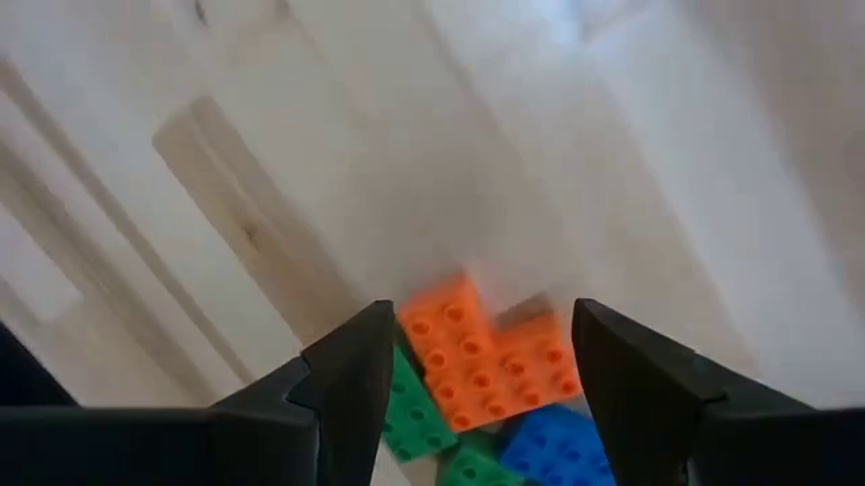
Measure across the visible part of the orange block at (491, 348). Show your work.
Actual size ≈ 6.4 cm
Opposite edges: (461, 276), (518, 412)
Size in the image = √((518 − 461)² + (412 − 276)²) = 147 px
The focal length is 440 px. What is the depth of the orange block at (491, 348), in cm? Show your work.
Depth = focal length × actual size / size in the image = 440 × 6.4 / 147 = 19.2 cm
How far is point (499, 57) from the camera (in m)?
0.170
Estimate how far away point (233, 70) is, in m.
0.182
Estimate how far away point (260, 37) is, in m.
0.177
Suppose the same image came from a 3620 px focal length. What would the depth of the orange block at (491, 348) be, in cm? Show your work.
Depth = focal length × actual size / size in the image = 3620 × 6.4 / 147 = 157.6 cm
